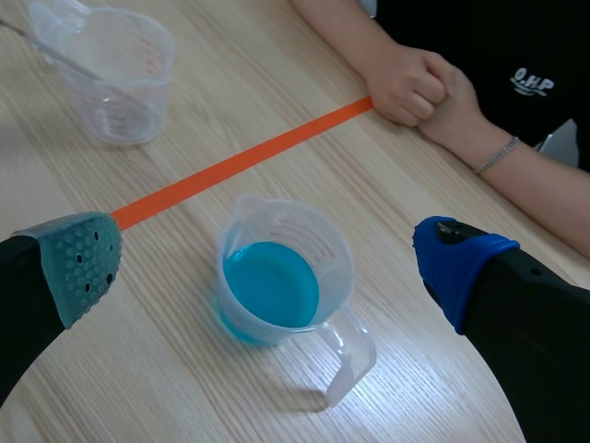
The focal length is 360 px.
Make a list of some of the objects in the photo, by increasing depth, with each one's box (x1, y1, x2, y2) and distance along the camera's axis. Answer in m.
clear plastic measuring cup: [217, 196, 376, 407]; 0.272 m
blue liquid: [223, 242, 319, 328]; 0.297 m
orange tape strip: [111, 97, 372, 231]; 0.318 m
clear plastic measuring cup: [28, 0, 175, 144]; 0.332 m
silver bracelet: [473, 137, 520, 174]; 0.449 m

